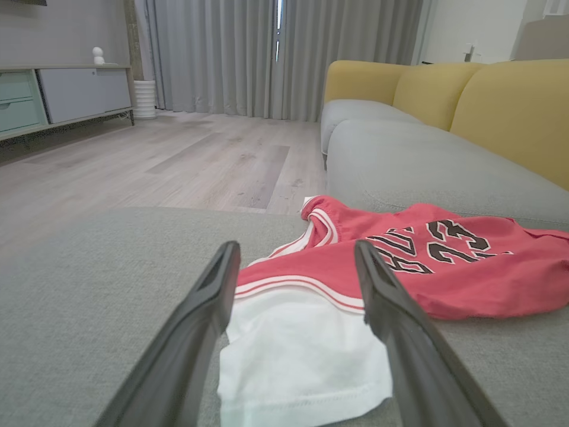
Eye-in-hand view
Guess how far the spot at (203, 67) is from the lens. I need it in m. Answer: about 3.36 meters
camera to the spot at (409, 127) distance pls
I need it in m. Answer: about 1.26 meters
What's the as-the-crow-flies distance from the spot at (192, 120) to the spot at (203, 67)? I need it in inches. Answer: about 30 inches
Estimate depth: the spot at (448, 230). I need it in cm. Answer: about 35 centimeters
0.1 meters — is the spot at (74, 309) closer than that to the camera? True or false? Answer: false
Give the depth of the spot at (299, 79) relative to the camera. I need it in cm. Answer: about 333 centimeters
